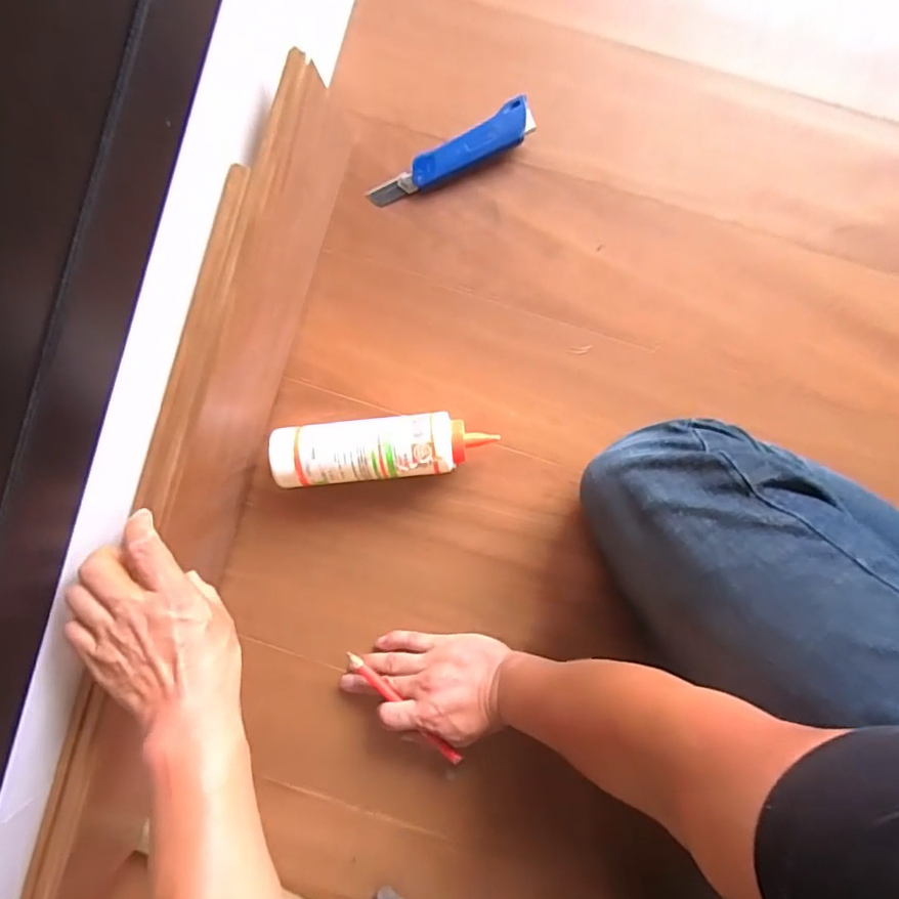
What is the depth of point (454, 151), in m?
0.571
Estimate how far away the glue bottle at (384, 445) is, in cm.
57.4
